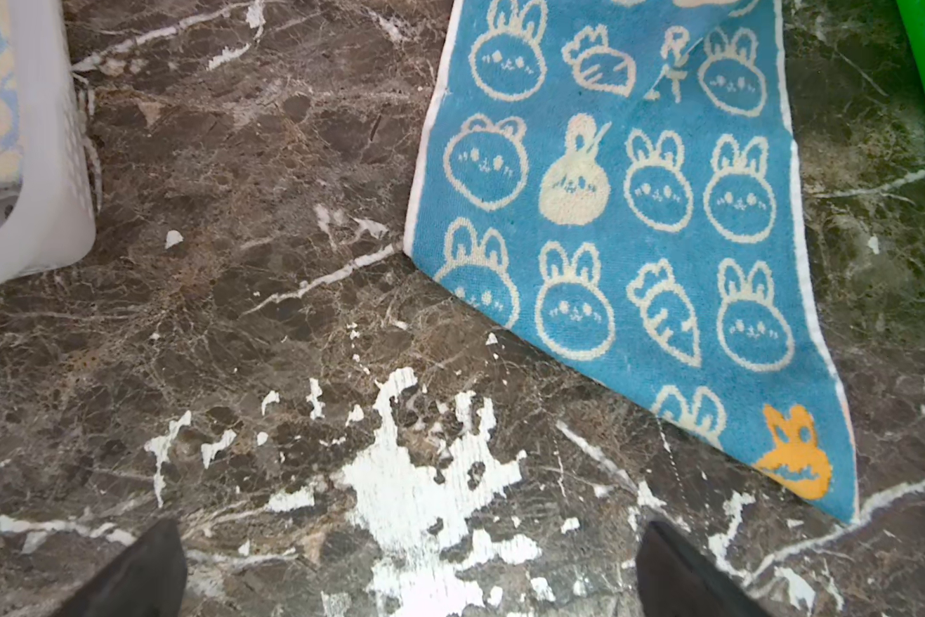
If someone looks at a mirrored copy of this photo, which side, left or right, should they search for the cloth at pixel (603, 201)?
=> left
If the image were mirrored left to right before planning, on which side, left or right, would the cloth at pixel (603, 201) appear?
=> left
